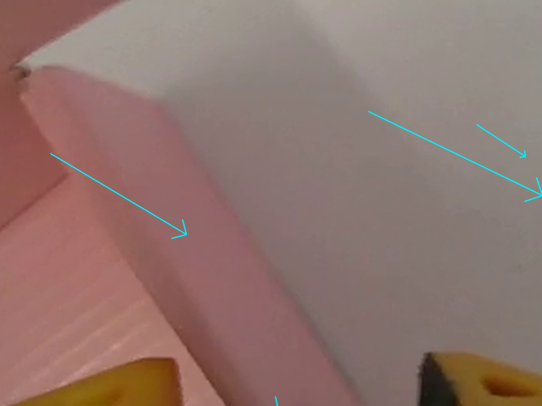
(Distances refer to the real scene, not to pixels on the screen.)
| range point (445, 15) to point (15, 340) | 9.8 cm |
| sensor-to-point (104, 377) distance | 8.7 cm |
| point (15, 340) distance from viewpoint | 13.6 cm |
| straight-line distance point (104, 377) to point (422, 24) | 8.3 cm |
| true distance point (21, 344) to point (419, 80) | 8.7 cm |
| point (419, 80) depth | 13.1 cm |
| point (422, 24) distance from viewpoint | 13.0 cm |
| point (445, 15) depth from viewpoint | 12.9 cm |
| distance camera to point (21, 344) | 13.6 cm |
